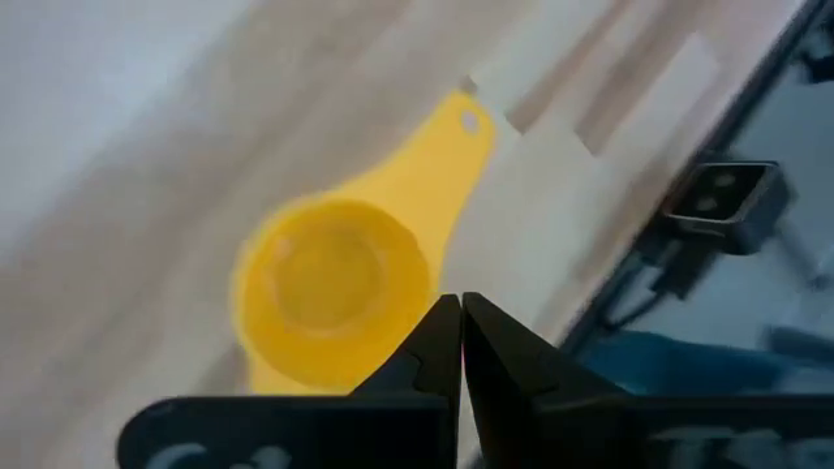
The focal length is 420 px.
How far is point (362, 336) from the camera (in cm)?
20.3
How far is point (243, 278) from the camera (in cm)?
18.6
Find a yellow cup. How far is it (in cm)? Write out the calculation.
Pixel: (342, 283)
Opposite edges: (247, 352), (483, 168)
Size in pixels = √((483 − 247)² + (352 − 168)²) = 299 px
True size ≈ 13.2 cm
Depth = focal length × true size ÷ size in pixels = 420 × 13.2 ÷ 299 = 18.5 cm
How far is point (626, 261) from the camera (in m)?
0.256
